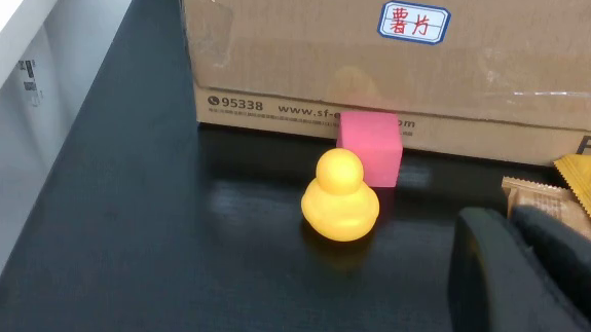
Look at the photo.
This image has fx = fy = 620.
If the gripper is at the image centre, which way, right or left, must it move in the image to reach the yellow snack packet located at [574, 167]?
right
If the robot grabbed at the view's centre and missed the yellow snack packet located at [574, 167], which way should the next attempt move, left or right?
right
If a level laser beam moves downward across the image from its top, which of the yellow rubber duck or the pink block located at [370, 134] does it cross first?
the pink block
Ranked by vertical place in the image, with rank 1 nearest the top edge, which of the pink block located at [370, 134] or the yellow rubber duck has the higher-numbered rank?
the yellow rubber duck
